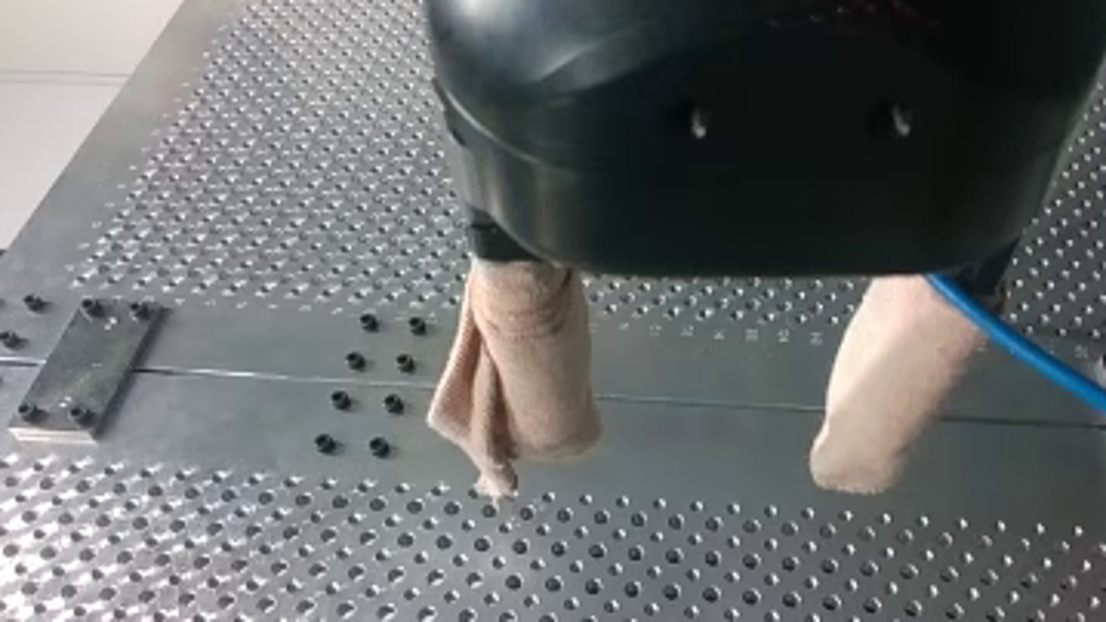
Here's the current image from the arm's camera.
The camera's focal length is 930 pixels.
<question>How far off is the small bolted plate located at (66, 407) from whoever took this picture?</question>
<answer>Approximately 53.2 cm.</answer>
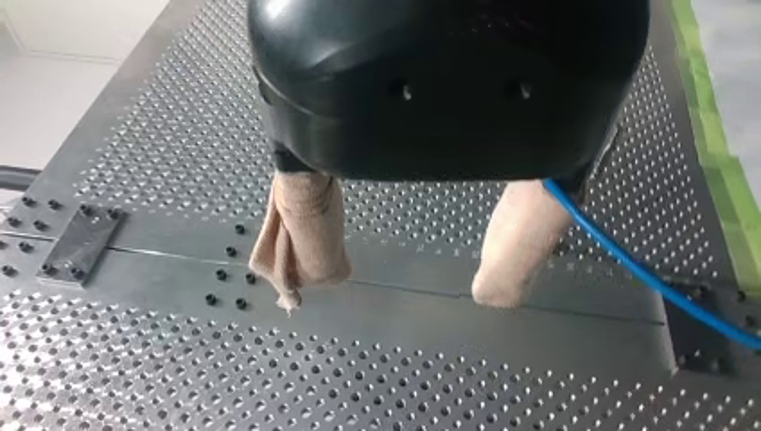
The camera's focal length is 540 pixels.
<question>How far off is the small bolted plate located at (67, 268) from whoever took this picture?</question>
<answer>Approximately 55.1 cm.</answer>
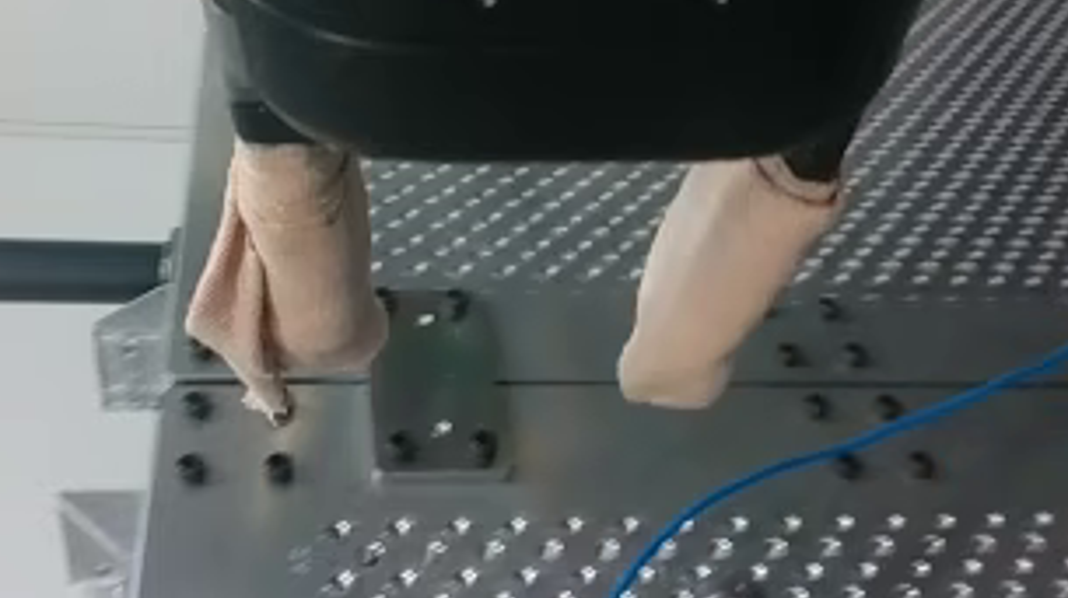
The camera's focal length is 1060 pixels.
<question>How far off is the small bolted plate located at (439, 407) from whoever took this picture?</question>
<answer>Approximately 39.8 cm.</answer>
